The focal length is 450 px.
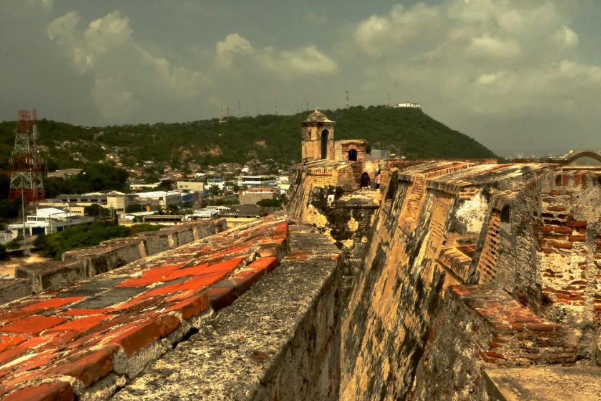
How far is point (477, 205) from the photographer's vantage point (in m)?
6.69

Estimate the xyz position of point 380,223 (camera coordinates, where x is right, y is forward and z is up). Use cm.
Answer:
(219, 1221, -63)

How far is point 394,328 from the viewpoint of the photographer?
7.41 m

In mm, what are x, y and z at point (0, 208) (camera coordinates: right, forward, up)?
(-38426, 61463, -1032)

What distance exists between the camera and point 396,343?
7008 mm

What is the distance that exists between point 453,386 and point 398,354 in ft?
7.58

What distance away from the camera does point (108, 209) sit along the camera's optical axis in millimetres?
61377

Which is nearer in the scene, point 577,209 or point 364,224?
point 577,209

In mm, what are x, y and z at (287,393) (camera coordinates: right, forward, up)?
(-60, 2220, -936)

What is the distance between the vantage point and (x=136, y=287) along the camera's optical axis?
3079 mm

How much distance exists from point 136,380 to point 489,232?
460 cm

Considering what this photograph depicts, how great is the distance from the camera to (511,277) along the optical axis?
4573mm

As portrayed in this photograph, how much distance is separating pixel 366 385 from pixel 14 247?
1852 inches

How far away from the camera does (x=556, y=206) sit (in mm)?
3902

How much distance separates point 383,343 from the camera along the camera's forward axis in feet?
25.4

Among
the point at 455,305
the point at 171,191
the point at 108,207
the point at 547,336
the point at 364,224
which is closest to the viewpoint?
the point at 547,336

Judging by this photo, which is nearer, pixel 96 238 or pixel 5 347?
pixel 5 347

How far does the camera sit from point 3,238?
49.2m

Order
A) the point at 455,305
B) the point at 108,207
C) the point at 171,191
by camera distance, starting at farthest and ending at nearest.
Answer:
the point at 171,191, the point at 108,207, the point at 455,305

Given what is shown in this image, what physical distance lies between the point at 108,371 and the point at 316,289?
4.72 ft

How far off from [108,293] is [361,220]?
11.7 m

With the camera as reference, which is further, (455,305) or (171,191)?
(171,191)

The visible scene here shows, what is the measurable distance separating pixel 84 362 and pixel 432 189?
752 centimetres
